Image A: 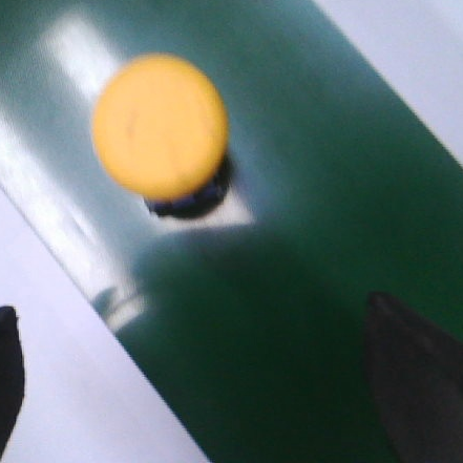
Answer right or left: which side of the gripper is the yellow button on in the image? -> Left
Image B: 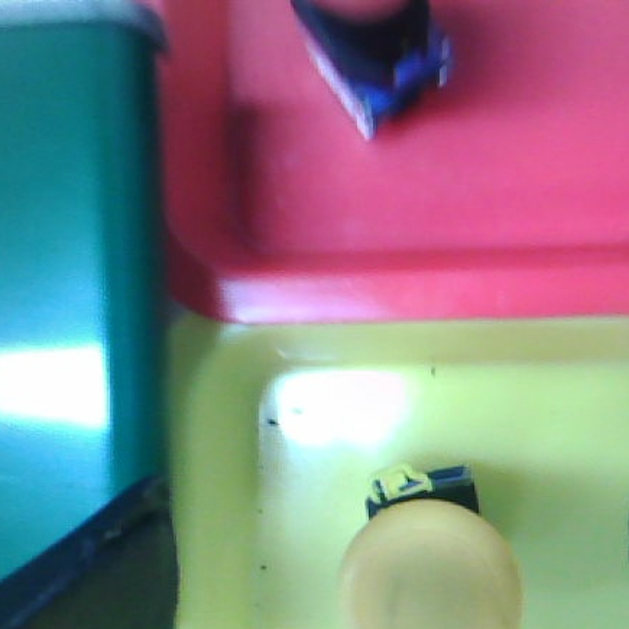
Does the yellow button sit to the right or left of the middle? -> Right
